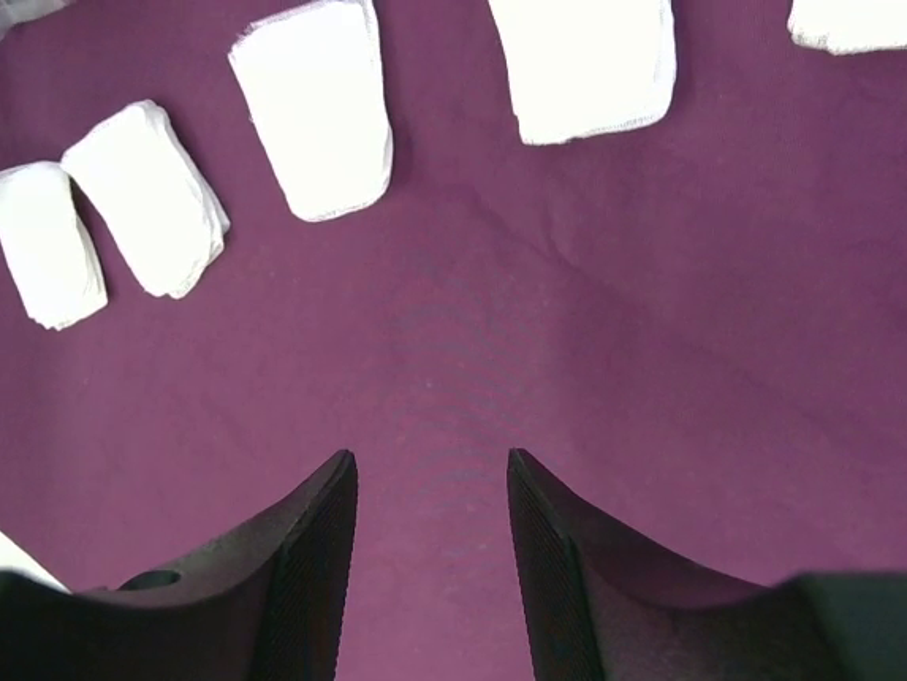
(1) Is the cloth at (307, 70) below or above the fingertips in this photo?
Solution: above
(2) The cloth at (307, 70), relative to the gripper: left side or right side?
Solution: left
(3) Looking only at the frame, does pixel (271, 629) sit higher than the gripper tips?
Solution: no
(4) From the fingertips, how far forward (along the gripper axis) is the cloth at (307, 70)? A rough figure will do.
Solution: approx. 142 mm
